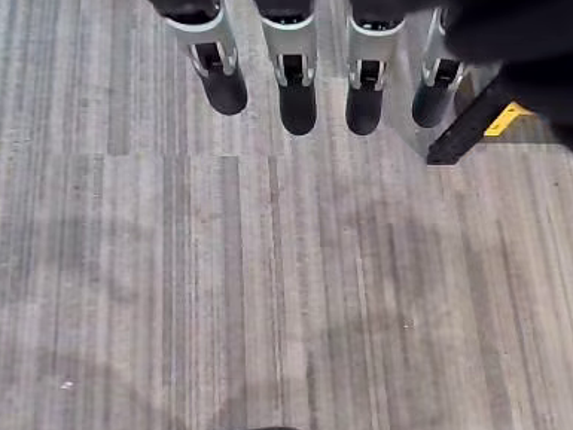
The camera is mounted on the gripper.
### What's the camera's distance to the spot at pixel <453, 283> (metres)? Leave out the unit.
0.653

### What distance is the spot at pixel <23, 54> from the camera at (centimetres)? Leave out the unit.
66.3

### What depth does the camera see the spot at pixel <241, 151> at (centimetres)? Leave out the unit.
66.4

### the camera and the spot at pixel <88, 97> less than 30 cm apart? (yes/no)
no

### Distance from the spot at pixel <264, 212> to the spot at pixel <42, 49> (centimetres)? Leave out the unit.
37.0

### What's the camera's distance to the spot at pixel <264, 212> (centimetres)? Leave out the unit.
64.4

